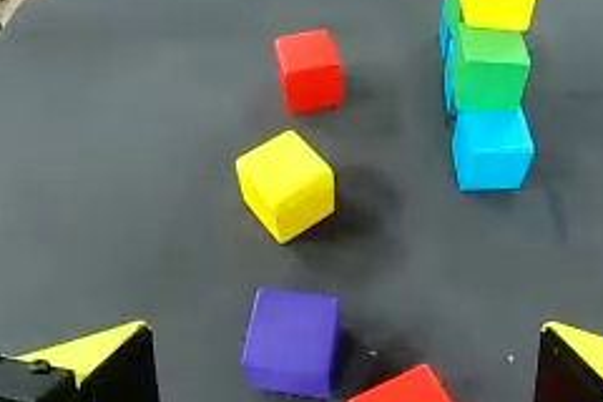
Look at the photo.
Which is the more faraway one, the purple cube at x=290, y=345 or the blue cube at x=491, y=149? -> The blue cube.
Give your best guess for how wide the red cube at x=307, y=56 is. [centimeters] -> Approx. 3.2 cm.
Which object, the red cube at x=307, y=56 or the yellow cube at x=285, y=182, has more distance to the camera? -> The red cube.
